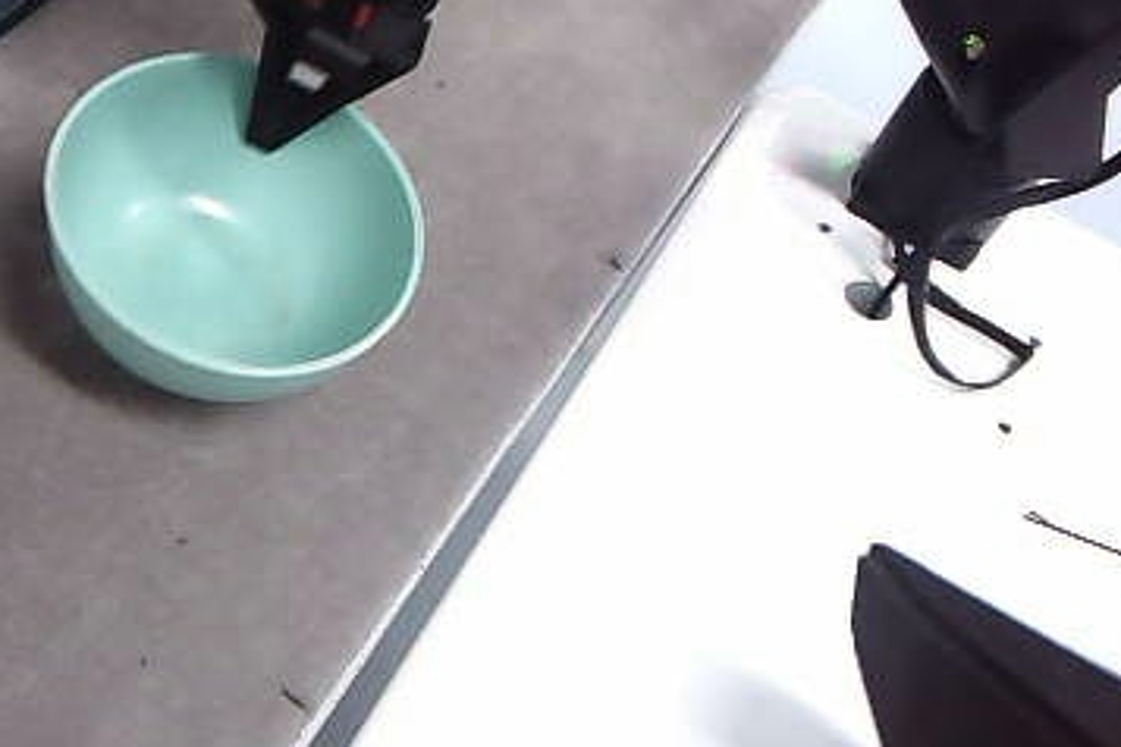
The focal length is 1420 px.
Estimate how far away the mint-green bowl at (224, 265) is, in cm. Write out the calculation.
Real size ≈ 12.6 cm
Edge pixels: (47, 152), (401, 314)
Size in pixels = sqrt((401 - 47)^2 + (314 - 152)^2) = 389 px
Distance = focal length * real size / size in pixels = 1420 * 12.6 / 389 = 46.0 cm
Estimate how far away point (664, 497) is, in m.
0.489
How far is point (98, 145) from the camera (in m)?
0.486
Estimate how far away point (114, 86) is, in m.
0.484
